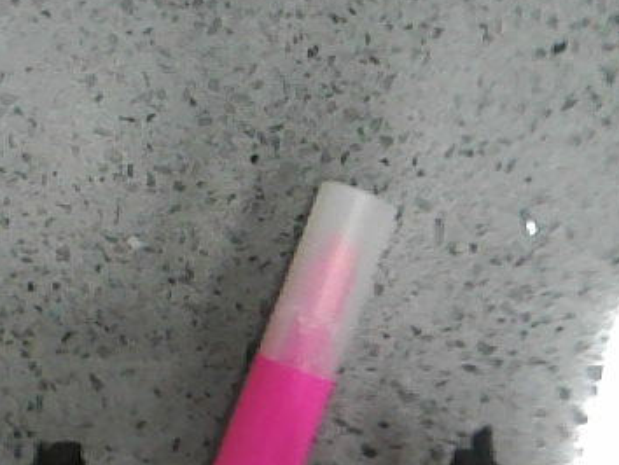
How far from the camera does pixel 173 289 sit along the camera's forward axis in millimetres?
174

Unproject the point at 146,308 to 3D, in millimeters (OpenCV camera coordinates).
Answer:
(-33, 16, 174)

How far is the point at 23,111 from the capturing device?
183 mm

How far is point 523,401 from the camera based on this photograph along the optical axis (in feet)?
0.53

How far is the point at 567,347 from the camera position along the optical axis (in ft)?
0.54

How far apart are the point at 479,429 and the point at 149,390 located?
2.55 inches

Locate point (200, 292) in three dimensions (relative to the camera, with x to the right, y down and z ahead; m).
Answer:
(-0.022, 0.012, 0.173)

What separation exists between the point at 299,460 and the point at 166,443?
30mm

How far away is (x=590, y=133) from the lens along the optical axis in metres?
0.17

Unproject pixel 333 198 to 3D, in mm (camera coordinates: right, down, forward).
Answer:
(4, -6, 161)

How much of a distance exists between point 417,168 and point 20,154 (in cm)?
8.4

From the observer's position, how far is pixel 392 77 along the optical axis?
0.17 m

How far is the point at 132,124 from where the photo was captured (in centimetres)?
18.0

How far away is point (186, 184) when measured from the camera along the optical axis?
0.18 metres

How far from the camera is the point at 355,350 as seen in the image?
16.8cm

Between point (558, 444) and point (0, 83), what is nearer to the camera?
point (558, 444)

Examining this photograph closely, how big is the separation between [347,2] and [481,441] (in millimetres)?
91

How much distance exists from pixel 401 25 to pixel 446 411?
0.253ft

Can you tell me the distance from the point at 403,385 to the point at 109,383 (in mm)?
59
